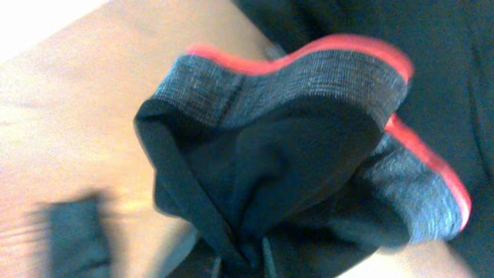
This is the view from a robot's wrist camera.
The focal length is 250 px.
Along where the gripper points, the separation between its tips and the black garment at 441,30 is 21 cm.
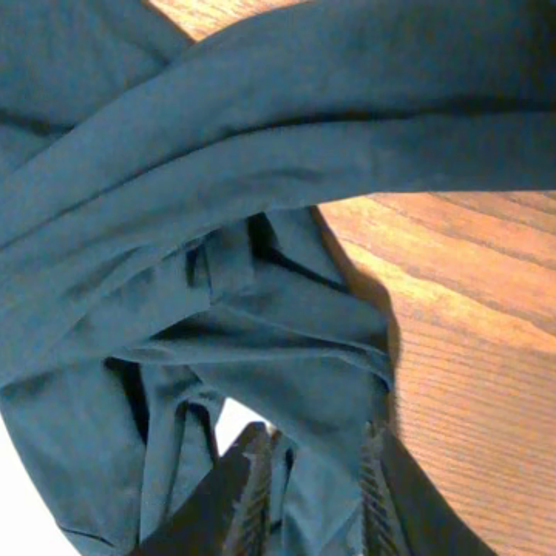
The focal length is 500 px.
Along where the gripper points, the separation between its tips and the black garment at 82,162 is 18 cm.
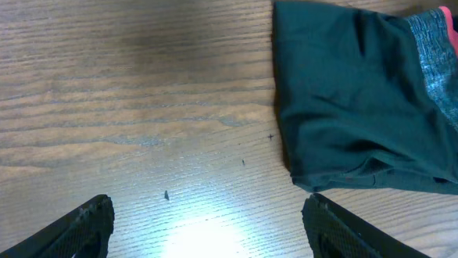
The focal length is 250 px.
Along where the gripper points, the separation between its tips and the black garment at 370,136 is 15 cm.
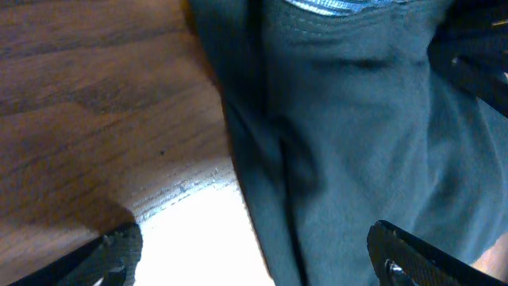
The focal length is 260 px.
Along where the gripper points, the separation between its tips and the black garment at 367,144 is 6 cm.
